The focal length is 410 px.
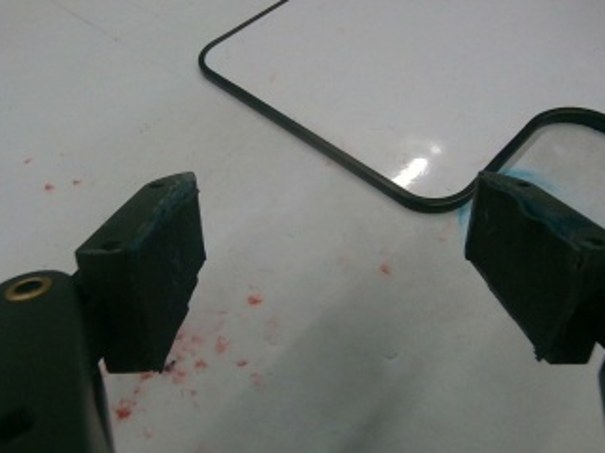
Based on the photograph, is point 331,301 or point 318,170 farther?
point 318,170

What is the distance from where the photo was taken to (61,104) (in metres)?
0.209

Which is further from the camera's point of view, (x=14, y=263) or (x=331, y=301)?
(x=14, y=263)

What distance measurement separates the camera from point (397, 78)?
18.7 centimetres

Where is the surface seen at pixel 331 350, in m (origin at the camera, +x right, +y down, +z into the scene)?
(0.009, 0.037, 0.123)

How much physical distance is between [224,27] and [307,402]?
0.682 feet

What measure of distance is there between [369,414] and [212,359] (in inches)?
1.93

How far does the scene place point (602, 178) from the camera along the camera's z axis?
14.7 centimetres

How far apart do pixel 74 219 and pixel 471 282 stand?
0.150 m

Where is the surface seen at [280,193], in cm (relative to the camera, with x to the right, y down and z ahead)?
(-0.8, -1.3, 16.0)

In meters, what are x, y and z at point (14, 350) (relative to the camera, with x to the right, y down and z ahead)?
(-0.041, 0.017, 0.058)

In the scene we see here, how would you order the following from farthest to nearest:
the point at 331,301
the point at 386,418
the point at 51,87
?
the point at 51,87
the point at 331,301
the point at 386,418

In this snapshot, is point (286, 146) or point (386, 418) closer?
point (386, 418)

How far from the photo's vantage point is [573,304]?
73 mm

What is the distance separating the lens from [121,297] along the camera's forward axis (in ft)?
0.242

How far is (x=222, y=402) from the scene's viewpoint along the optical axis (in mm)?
118

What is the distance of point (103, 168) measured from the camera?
7.03 inches

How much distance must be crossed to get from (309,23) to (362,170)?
0.111m

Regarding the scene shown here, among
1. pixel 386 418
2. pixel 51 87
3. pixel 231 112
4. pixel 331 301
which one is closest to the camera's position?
pixel 386 418

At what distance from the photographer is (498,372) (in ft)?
0.375

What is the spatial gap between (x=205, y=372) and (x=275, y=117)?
4.35 inches

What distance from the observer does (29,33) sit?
0.839 feet

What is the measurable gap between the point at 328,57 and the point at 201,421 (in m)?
0.169
